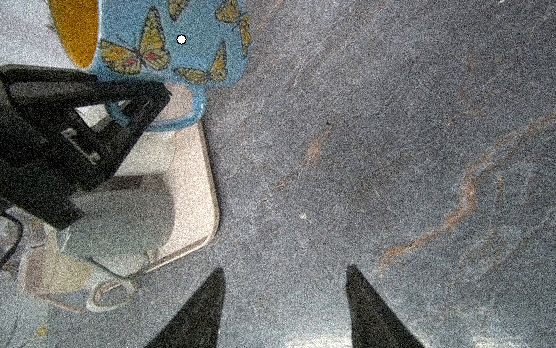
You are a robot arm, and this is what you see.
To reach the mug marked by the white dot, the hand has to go left.
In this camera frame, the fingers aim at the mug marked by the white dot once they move up.
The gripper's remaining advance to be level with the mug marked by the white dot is 86 millimeters.
